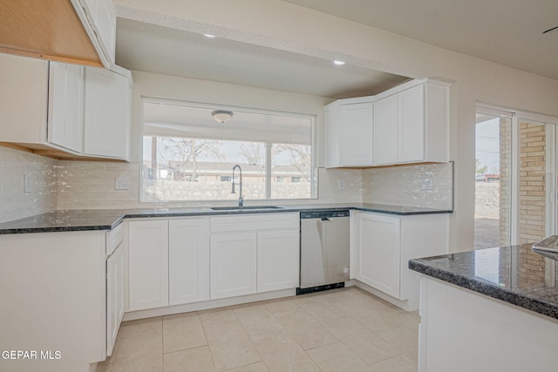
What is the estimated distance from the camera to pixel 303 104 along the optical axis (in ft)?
12.0

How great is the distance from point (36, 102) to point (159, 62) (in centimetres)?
139

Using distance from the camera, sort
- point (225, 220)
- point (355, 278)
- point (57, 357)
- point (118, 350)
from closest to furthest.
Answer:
point (57, 357) < point (118, 350) < point (225, 220) < point (355, 278)

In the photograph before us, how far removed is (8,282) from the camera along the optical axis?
1570 mm

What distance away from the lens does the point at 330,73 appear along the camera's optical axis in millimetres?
3002

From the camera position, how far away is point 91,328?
5.63ft

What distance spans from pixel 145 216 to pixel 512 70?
4.06 m

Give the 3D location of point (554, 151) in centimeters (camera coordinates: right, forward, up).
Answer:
(333, 344, 42)

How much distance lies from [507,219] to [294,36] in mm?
3087

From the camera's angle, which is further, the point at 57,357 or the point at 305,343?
the point at 305,343

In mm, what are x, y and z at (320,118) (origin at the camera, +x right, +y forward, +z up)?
(546, 3752, 897)

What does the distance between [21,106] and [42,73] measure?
214mm

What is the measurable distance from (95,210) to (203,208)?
99cm

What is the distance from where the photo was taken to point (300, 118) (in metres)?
3.75

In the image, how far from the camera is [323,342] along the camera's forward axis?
2.12 metres

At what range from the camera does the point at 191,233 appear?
258cm

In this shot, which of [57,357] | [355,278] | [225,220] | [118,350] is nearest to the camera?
[57,357]

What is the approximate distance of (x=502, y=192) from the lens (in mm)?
3160

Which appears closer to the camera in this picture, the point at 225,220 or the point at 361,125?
the point at 225,220

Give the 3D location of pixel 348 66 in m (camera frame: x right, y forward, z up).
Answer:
(0.69, 2.84, 1.19)

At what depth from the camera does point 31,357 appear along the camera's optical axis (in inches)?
63.1

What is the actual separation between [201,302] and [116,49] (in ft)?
7.90

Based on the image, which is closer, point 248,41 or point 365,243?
point 248,41
